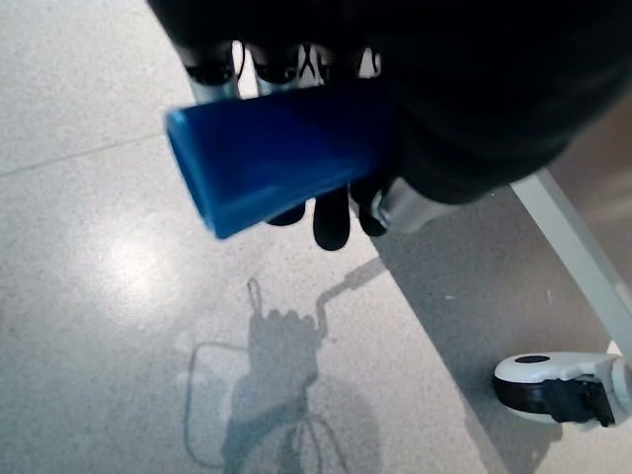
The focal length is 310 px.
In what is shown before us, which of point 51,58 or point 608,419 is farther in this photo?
point 51,58

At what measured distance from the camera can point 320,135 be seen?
8.9 centimetres

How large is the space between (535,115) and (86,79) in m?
0.491

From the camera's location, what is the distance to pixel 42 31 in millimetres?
373

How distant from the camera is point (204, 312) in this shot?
13.01 inches

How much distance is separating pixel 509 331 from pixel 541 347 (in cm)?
6.2

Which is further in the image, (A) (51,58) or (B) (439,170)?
(A) (51,58)

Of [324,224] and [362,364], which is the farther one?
[362,364]

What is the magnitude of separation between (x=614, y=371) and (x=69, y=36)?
745 millimetres

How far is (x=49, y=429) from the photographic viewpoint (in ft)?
0.858

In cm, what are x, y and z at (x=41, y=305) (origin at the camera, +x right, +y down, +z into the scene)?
(-26.2, 4.7, 28.8)

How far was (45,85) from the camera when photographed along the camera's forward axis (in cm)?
35.5

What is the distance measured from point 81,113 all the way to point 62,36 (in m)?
0.120

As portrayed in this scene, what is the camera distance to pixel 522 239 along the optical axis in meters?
0.530

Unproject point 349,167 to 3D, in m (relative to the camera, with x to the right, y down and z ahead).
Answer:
(0.008, -0.026, 0.092)

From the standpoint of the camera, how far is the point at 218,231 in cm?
8.7

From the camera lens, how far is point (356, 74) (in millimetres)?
117
